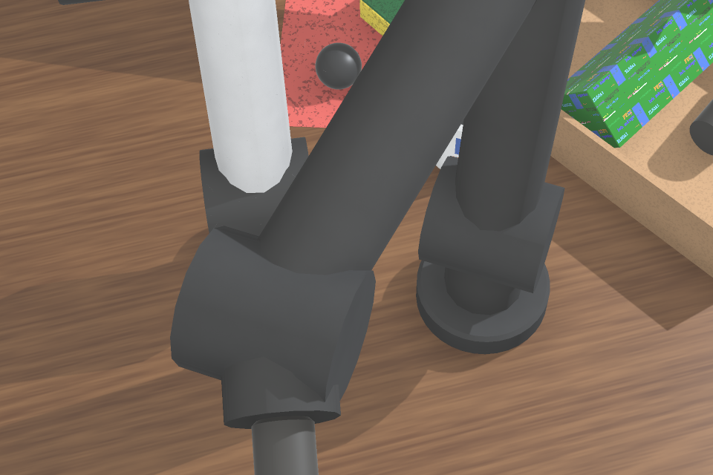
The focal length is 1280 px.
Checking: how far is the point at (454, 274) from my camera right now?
4.0 feet
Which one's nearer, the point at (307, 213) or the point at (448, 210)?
the point at (307, 213)
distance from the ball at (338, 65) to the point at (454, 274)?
1.0 feet
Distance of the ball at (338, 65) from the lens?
4.6 feet
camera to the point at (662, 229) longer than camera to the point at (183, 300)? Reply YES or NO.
YES
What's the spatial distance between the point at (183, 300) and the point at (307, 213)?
0.3 feet
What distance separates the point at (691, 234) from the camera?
4.3 feet
